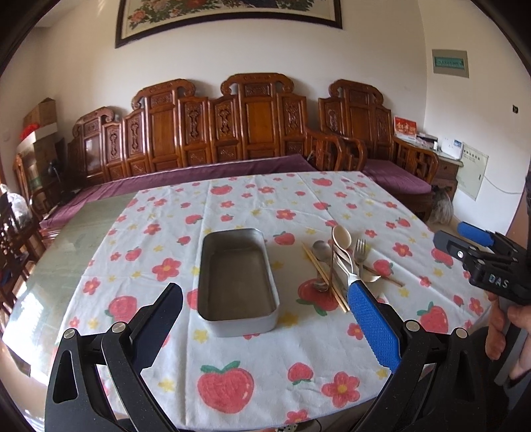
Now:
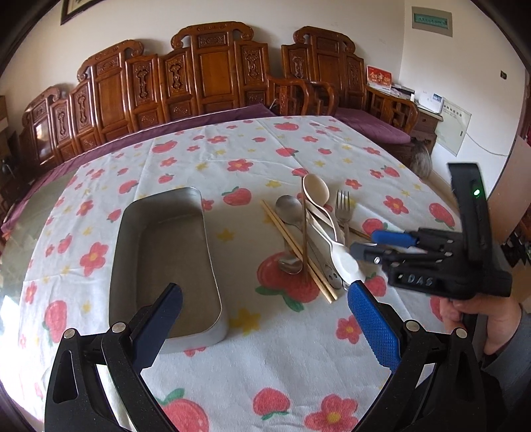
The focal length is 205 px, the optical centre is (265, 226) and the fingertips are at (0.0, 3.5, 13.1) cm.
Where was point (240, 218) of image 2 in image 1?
[287, 254]
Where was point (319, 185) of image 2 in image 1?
[344, 235]
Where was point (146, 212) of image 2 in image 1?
[217, 242]
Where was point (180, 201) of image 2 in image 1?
[245, 238]
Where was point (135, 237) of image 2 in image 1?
[207, 259]
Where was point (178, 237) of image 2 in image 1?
[241, 263]
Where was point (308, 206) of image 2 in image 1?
[335, 249]
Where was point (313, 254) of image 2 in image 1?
[336, 281]
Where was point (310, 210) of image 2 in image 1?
[336, 252]
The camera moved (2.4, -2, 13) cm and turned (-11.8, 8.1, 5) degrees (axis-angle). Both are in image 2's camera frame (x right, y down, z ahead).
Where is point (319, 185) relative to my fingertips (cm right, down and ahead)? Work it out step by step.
In image 1: (344, 235)
Lens distortion: small
Corrected for the turn = (344, 235) rotated by (11.8, -8.1, -5) degrees = (312, 187)
Shift in x = 312 - 319 = -7 px, too small to triangulate
Estimated depth ~ 34.3 cm
Right of the camera ~ 9.5 cm
Down from the camera ~ -7.0 cm
From the fingertips = (right, down, depth) - fingertips = (9.5, -7.0, 34.3) - (0.0, 3.5, 13.1) = (9.5, -10.5, 21.2) cm
Would the fingertips close on that exact spot? no
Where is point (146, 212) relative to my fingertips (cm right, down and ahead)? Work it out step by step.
In image 1: (217, 242)
Lens distortion: too large to triangulate
Estimated depth ~ 27.6 cm
Right of the camera ~ -18.2 cm
Down from the camera ~ -2.1 cm
From the fingertips = (right, down, depth) - fingertips = (-18.2, -2.1, 27.6) - (0.0, 3.5, 13.1) = (-18.2, -5.6, 14.5) cm
Would the fingertips close on that exact spot? no
